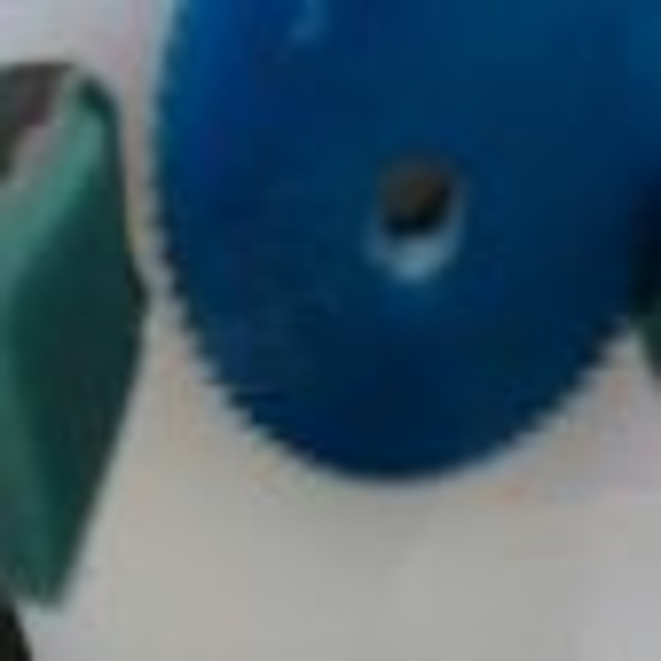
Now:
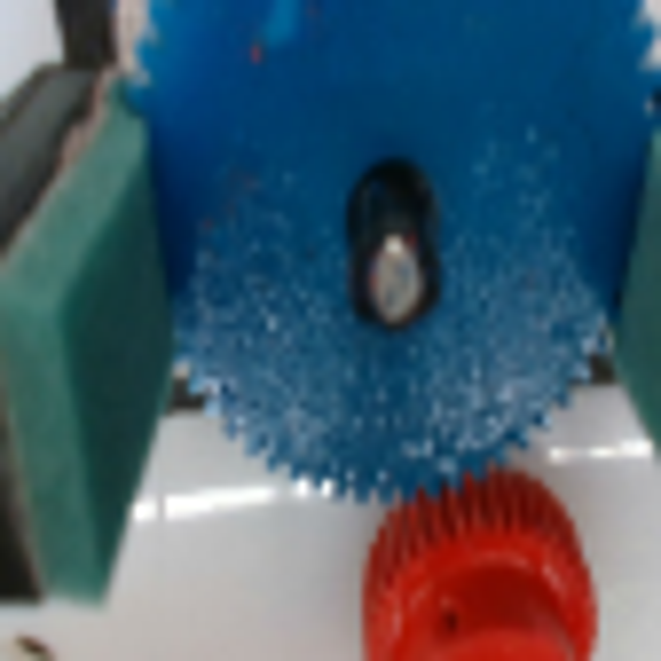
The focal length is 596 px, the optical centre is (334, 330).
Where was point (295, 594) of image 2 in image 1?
out of view
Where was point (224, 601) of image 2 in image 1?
out of view
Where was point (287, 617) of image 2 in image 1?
out of view
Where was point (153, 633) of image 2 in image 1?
out of view
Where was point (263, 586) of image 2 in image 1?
out of view
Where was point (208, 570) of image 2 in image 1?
out of view
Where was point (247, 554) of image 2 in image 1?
out of view
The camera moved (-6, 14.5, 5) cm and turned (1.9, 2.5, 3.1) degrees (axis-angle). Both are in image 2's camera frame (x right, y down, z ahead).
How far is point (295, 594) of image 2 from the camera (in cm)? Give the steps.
Same point in image 1: out of view, so can't triangulate
Depth by eye ≈ 37.8 cm
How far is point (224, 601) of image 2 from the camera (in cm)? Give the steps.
Same point in image 1: out of view, so can't triangulate
Depth by eye ≈ 38.1 cm
